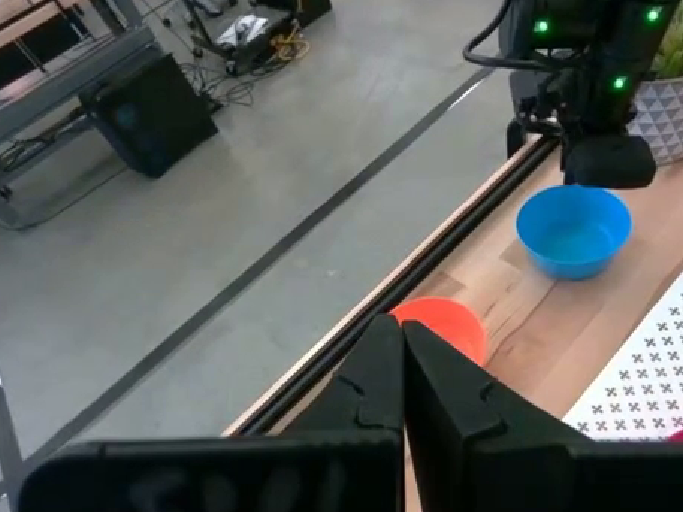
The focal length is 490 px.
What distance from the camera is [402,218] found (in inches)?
73.95

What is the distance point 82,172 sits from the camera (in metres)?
2.929

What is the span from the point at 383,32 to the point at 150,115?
145.7 cm

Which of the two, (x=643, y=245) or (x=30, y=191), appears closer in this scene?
(x=643, y=245)

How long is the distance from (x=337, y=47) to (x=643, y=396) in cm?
300.6

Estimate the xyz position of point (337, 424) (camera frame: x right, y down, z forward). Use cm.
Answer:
(0.0, 2.1, 6.1)

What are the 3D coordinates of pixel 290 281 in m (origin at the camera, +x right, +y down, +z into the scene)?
(-0.190, 0.096, 1.853)

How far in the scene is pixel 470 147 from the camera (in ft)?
6.642

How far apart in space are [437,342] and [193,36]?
146.09 inches

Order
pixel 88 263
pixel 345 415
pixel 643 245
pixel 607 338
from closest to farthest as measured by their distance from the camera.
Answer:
1. pixel 345 415
2. pixel 607 338
3. pixel 643 245
4. pixel 88 263

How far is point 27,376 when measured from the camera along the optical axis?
78.02 inches

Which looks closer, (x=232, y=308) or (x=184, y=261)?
(x=232, y=308)

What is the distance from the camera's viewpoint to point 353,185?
2.099 metres

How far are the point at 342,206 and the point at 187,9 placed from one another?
6.694ft

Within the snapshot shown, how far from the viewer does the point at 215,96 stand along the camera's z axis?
2993 millimetres

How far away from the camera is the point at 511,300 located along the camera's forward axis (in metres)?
0.536

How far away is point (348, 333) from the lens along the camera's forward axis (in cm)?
56.9

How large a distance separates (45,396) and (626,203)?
2063mm

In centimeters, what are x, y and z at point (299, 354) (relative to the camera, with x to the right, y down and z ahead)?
(-13.7, 32.9, 162.3)

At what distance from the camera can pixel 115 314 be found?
2054mm

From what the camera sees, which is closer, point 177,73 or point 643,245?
point 643,245

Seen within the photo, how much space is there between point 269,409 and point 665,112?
0.556 meters

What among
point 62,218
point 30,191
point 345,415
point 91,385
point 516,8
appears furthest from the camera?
point 30,191
